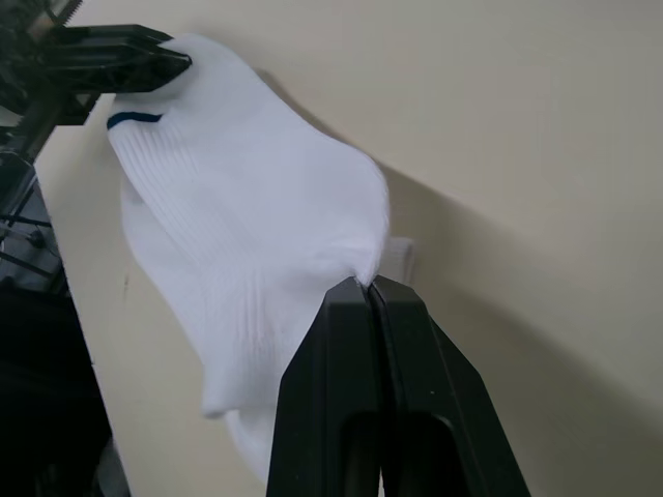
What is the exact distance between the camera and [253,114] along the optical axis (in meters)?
0.19

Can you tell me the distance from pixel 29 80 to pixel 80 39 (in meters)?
0.04

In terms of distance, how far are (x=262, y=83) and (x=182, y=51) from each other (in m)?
0.06

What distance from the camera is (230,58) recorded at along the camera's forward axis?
21.0 cm

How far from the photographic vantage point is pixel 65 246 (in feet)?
0.99

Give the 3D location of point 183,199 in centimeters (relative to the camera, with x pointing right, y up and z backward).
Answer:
(-7.0, 2.2, -19.2)

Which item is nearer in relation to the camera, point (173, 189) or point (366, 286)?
point (366, 286)

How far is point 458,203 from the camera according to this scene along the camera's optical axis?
5.64 inches

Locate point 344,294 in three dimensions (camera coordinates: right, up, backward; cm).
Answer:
(0.3, -0.9, -7.9)

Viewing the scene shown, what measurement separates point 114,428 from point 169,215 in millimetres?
116

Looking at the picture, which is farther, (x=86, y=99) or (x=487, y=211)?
(x=86, y=99)

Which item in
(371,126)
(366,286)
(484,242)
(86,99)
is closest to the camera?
(366,286)

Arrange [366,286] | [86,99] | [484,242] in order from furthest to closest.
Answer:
[86,99] → [484,242] → [366,286]

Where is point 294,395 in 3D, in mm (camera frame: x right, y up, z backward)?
(-6, -23, -62)

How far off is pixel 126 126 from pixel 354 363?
0.677ft

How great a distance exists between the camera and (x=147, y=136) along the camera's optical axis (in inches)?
8.36

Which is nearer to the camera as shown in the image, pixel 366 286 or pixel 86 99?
pixel 366 286

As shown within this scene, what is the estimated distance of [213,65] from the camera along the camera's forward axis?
211 millimetres

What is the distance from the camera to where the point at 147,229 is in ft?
0.69

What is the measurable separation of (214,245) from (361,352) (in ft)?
0.40

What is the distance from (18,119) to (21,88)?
17mm

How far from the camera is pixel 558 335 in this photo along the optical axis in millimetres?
114

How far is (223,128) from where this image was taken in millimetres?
197
